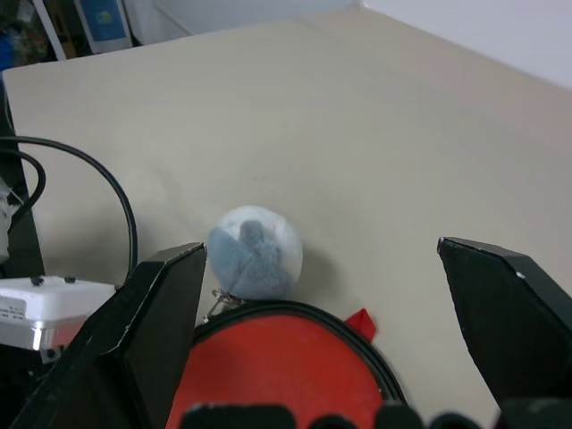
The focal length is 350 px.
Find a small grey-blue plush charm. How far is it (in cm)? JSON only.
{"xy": [253, 245], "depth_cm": 24.4}
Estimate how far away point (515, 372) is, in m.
0.07
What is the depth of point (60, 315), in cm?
16.4
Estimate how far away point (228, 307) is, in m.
0.27
